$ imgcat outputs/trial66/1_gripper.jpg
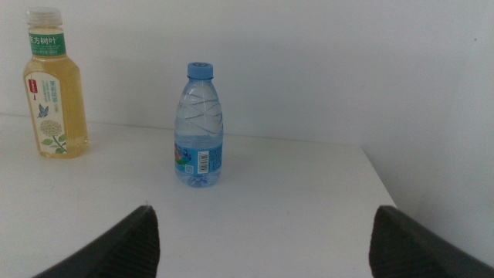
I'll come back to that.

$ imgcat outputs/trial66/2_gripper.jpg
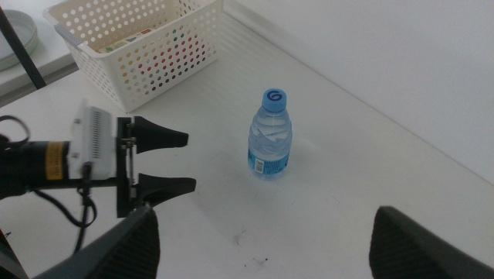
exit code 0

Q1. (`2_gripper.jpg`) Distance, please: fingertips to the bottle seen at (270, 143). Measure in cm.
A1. 37.4 centimetres

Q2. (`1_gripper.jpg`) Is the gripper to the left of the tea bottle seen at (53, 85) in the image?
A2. no

